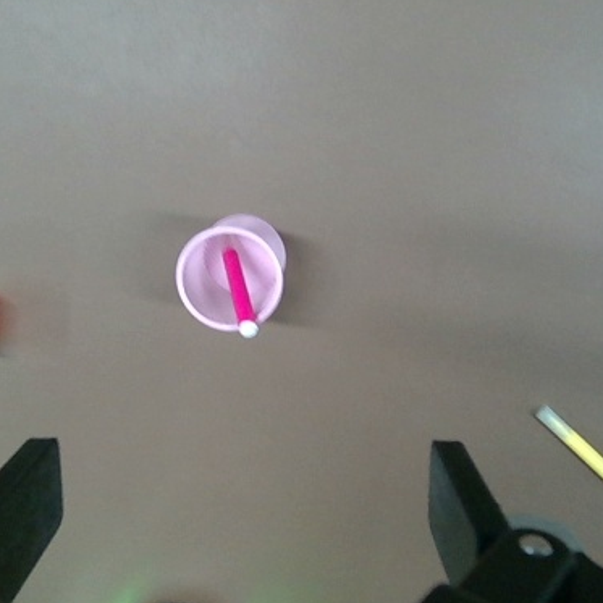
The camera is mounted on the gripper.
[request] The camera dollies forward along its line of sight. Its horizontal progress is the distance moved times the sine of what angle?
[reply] 16 deg
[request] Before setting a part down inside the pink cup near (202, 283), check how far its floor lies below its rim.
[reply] 9.2 centimetres
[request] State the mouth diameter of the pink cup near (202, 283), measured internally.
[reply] 8.3 centimetres
